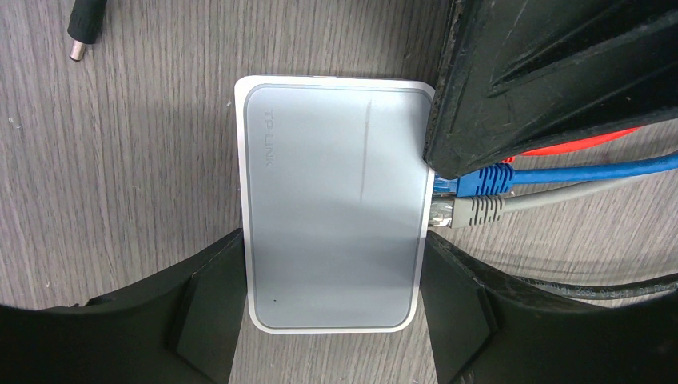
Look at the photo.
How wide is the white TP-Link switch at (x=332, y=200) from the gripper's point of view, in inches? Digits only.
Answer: 2.7
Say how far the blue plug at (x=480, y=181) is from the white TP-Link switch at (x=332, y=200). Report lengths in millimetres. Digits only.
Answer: 58
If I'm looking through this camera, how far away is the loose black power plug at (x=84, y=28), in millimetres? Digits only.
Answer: 113
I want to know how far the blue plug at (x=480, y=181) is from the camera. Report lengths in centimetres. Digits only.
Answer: 13.2
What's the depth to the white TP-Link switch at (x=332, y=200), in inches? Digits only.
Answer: 4.9
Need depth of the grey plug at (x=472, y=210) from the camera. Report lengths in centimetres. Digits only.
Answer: 13.8
